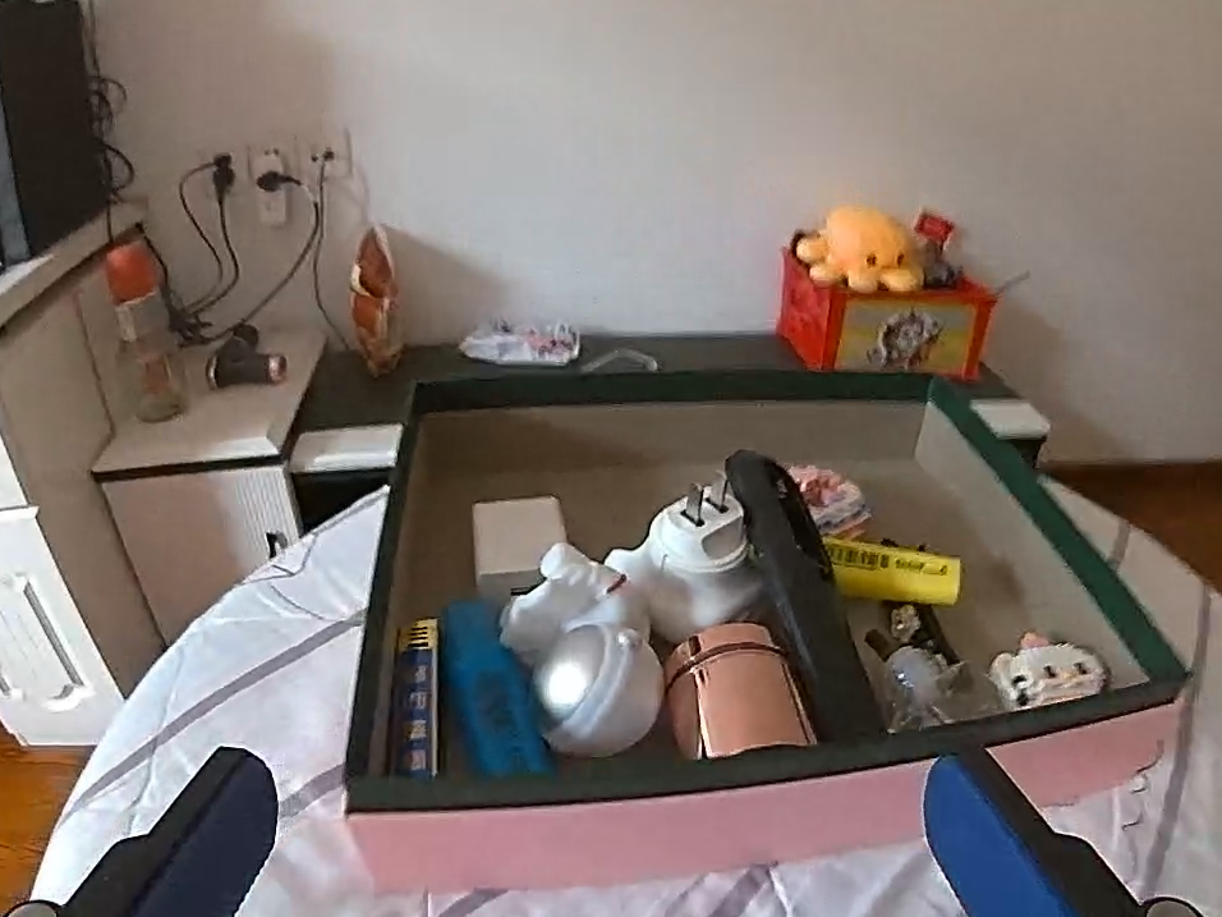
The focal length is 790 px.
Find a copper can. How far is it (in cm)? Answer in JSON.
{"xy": [733, 709], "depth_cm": 23.3}
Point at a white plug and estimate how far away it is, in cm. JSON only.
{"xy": [694, 556], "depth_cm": 27.9}
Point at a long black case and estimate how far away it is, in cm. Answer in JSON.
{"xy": [799, 608], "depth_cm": 26.5}
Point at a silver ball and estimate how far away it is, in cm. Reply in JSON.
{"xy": [598, 701], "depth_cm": 23.7}
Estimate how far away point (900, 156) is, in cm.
120.6
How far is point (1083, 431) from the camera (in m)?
1.607
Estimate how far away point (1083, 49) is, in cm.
108.7
